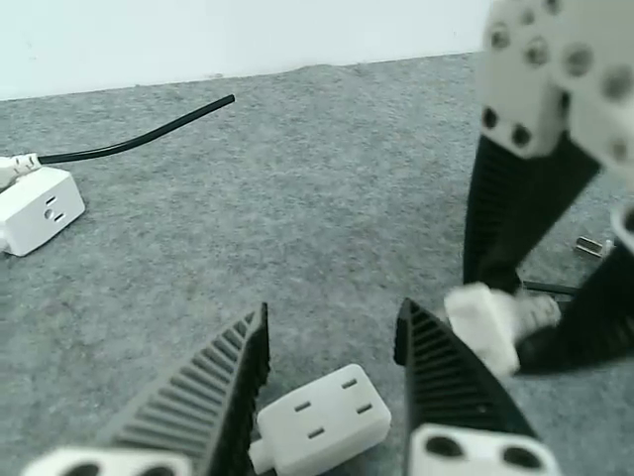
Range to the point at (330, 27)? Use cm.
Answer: Around 46.5 cm
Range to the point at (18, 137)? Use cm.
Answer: Around 33.0 cm
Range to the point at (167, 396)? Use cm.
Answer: Around 8.9 cm
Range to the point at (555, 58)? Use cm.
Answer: Around 8.6 cm
